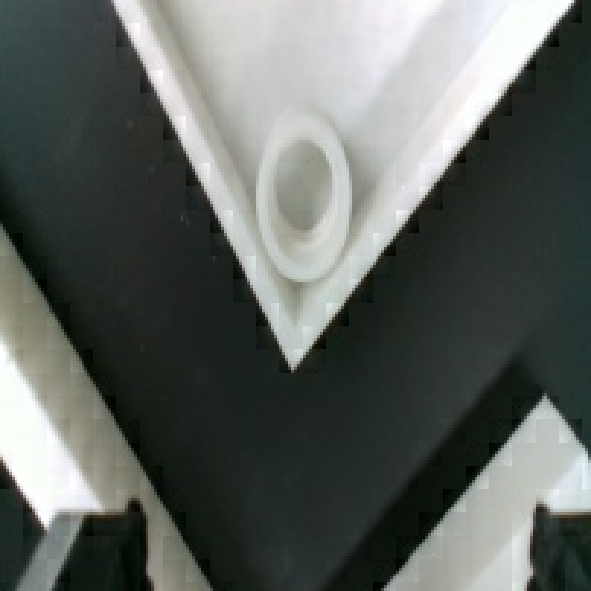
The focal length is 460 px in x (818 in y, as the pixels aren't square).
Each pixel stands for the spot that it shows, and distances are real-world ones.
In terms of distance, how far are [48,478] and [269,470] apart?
83mm

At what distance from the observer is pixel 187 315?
18.1 cm

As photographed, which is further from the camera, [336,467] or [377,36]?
[336,467]

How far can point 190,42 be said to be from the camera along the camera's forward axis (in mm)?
159

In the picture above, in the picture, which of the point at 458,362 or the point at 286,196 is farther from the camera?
the point at 458,362

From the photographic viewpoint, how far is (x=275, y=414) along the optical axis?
18.9 centimetres

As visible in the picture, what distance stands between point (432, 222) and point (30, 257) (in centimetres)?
15.3

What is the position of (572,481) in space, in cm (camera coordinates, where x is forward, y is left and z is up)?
(17.5, -10.7, -4.0)

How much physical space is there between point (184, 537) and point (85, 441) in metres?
0.048

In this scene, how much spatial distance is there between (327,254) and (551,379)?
0.355 ft

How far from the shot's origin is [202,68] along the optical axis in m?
0.161

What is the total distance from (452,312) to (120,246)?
131mm

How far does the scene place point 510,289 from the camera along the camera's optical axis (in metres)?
0.184

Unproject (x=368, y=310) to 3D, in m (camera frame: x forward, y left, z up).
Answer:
(0.182, -0.029, -0.003)

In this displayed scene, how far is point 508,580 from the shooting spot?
184 mm

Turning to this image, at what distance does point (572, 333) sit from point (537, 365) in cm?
1.6

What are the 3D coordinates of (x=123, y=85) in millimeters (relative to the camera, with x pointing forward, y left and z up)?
(167, 61, 42)

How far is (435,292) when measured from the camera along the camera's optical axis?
18.3 cm

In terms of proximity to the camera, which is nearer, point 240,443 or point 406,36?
point 406,36

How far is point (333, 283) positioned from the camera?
0.149m

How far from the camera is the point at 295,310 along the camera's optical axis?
0.153 metres
